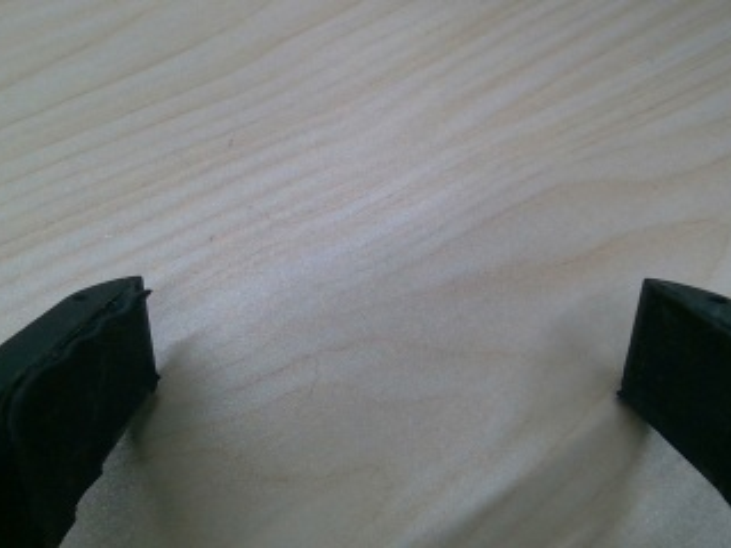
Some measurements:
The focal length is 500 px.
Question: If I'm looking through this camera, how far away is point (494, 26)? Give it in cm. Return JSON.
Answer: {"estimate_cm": 14.8}

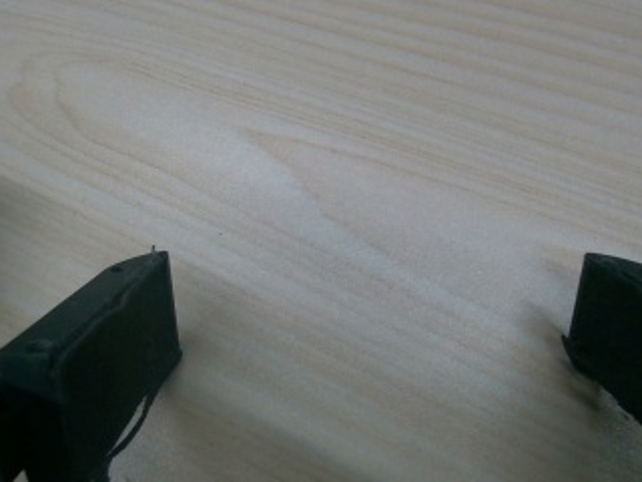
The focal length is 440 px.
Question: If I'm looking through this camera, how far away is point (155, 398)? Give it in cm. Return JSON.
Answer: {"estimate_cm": 9.4}

